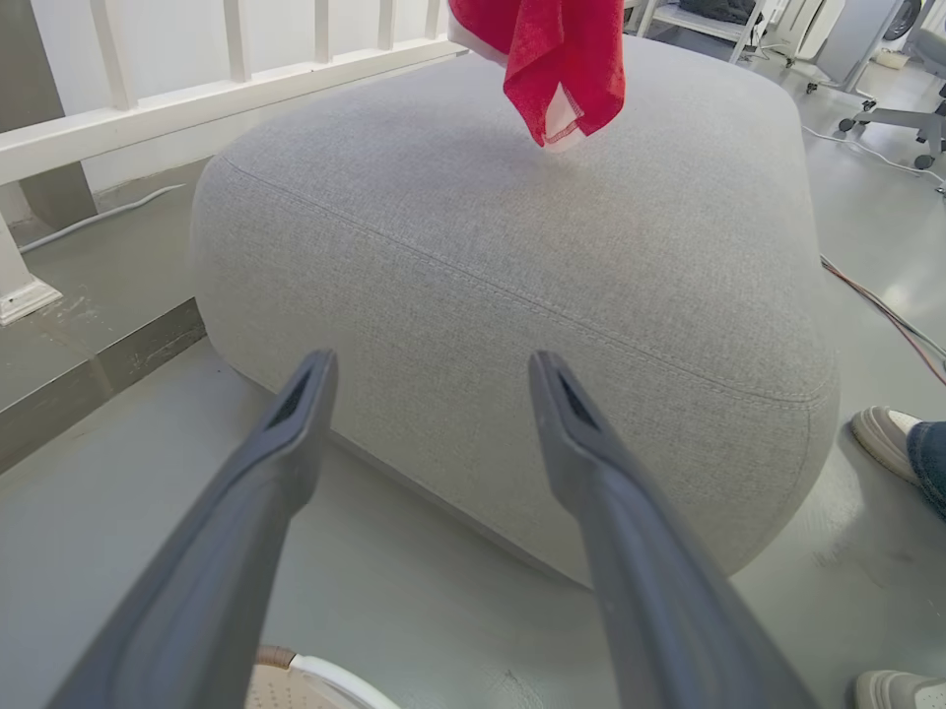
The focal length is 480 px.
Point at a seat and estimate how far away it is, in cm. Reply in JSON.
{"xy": [525, 266], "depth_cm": 32.9}
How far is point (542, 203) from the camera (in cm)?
36.2
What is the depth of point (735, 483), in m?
0.294
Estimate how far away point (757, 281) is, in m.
0.332
